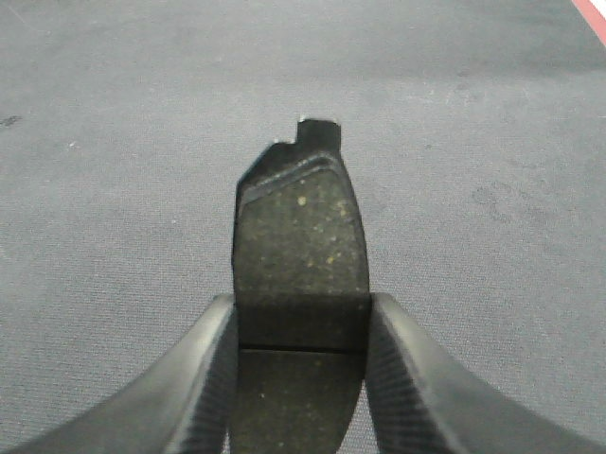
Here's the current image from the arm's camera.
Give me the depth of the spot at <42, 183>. Roughly 46.1 cm from the viewpoint.
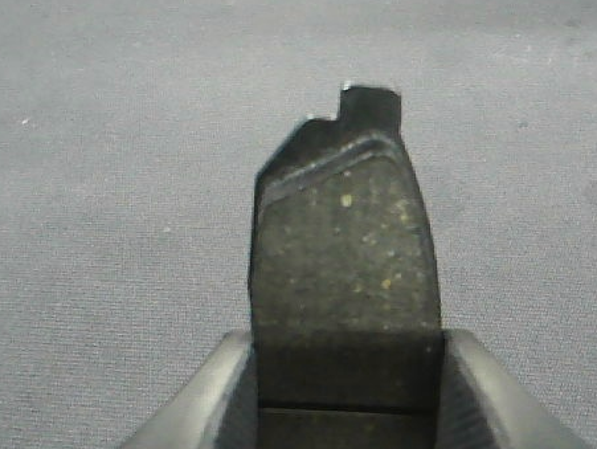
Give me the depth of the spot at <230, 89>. Roughly 52.5 cm from the viewpoint.
